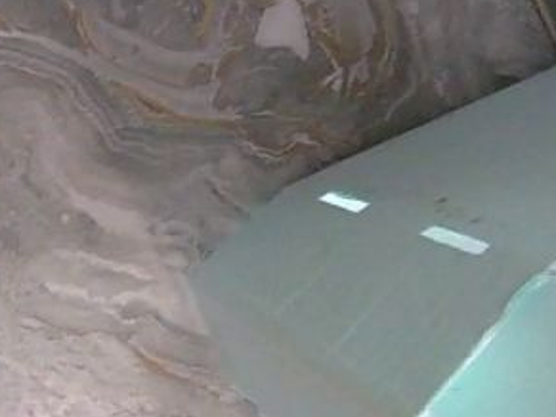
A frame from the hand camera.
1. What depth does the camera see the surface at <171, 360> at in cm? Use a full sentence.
The picture puts the surface at <171, 360> at a depth of 23.6 cm.
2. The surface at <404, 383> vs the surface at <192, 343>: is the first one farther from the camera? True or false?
false
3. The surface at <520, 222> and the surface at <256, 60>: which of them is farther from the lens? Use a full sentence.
Measured from the camera, the farther of the surface at <520, 222> and the surface at <256, 60> is the surface at <256, 60>.
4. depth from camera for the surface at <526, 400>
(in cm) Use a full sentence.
Measured from the camera, the surface at <526, 400> is 16.7 cm away.
